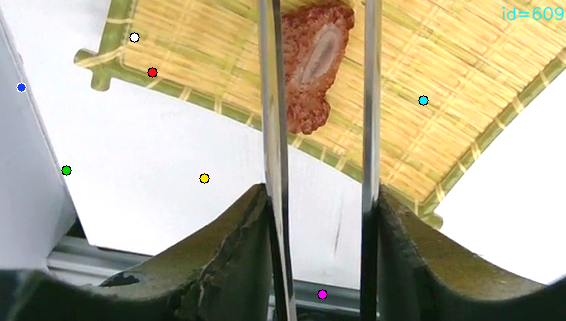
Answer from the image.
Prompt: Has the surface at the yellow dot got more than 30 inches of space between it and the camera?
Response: no

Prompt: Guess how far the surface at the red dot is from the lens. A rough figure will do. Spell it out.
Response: ten inches

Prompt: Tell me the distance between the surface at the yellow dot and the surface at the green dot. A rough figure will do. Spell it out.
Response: four inches

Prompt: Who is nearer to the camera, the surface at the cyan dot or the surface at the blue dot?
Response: the surface at the cyan dot

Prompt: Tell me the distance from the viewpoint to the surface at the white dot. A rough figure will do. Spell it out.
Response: nine inches

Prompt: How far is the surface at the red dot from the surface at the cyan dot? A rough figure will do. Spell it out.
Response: six inches

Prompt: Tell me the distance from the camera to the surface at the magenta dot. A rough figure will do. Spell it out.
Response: fifteen inches

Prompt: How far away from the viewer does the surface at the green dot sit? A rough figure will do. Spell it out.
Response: fourteen inches

